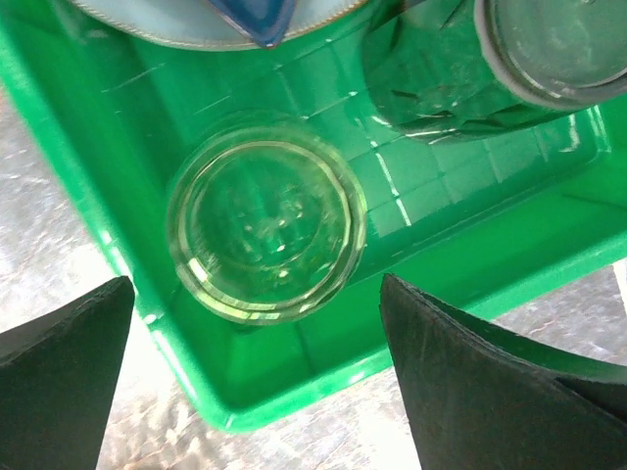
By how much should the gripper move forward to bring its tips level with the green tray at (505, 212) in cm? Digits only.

6.7

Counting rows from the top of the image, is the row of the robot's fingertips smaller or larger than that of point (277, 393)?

smaller

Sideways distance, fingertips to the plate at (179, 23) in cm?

left by 3.2

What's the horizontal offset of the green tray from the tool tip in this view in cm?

right by 13.0

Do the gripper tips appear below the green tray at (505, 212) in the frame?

yes

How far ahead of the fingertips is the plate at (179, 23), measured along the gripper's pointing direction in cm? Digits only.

10.1

